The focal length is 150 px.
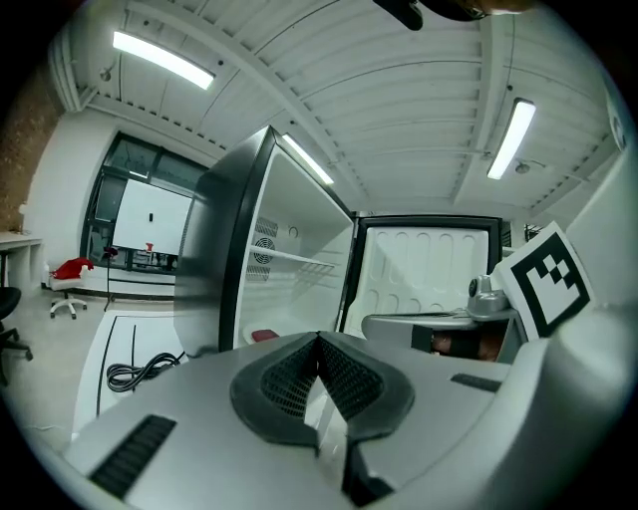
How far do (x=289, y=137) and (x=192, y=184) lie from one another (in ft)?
7.281

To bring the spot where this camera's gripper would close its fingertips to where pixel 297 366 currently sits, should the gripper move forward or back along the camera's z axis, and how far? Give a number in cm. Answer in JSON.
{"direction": "back", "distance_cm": 3.0}

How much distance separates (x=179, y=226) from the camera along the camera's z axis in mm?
1786

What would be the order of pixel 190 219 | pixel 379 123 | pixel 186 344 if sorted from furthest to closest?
pixel 379 123 → pixel 190 219 → pixel 186 344

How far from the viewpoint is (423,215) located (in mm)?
365

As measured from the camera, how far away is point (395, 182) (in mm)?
2603

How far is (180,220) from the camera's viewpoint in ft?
5.867

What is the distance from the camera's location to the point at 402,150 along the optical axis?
5.844 ft

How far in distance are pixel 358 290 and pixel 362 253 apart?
0.383 feet

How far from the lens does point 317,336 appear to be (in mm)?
100

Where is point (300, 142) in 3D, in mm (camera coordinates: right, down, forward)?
(-268, -1776, 2046)

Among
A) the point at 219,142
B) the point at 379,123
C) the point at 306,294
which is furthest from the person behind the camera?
the point at 219,142

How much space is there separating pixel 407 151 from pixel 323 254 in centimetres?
233.3

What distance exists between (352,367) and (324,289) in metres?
0.459

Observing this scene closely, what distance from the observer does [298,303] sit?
56.7cm

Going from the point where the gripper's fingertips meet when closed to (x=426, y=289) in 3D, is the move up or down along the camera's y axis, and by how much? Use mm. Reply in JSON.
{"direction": "down", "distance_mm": 31}

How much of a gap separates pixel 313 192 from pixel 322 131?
81.59 inches

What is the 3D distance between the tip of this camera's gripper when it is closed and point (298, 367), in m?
0.038

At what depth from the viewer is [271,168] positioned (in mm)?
248

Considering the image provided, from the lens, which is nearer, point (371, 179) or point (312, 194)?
point (312, 194)

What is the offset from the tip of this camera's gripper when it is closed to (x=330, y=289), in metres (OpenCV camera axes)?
(0.036, 0.062, 0.405)

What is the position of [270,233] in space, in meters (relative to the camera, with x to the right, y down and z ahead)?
(-0.150, -0.072, 0.469)

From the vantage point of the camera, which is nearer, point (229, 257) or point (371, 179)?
point (229, 257)

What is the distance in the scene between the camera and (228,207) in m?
0.186

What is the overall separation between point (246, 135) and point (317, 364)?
2.985m

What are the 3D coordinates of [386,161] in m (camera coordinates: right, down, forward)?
(1.116, -1.541, 2.119)

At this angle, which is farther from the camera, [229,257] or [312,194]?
[312,194]
